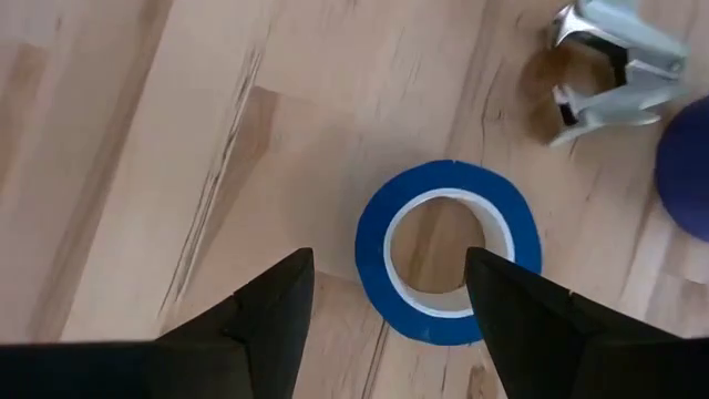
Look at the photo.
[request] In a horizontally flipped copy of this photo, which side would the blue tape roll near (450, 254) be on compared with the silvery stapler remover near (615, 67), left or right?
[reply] right
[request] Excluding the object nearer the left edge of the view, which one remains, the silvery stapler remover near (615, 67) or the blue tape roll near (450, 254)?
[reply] the silvery stapler remover
